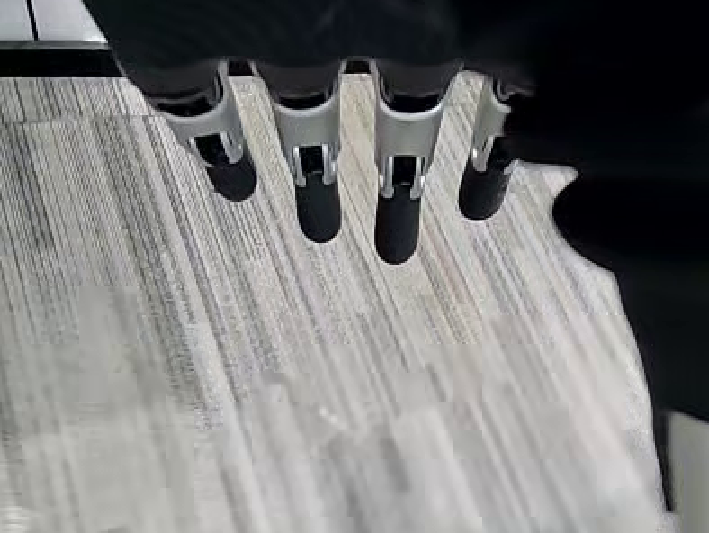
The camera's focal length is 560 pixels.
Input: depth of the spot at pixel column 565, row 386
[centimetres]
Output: approximately 76.7 centimetres
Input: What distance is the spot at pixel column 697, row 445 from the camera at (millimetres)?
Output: approximately 70 millimetres
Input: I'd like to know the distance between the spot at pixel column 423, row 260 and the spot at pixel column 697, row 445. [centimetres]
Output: approximately 73.8 centimetres
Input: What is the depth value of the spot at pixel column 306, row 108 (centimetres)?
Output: approximately 14.2 centimetres
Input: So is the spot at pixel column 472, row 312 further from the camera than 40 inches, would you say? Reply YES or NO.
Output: NO
